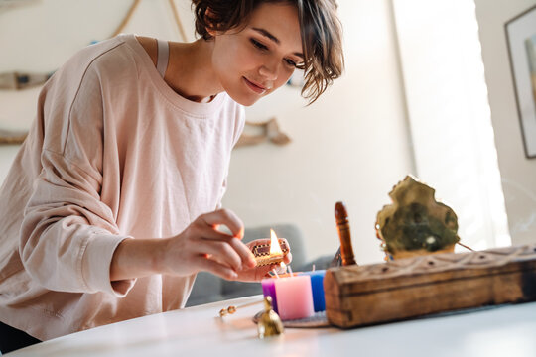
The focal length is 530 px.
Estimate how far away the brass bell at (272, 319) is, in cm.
63.7
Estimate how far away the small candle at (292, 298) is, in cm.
74.8
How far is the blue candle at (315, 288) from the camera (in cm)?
81.2
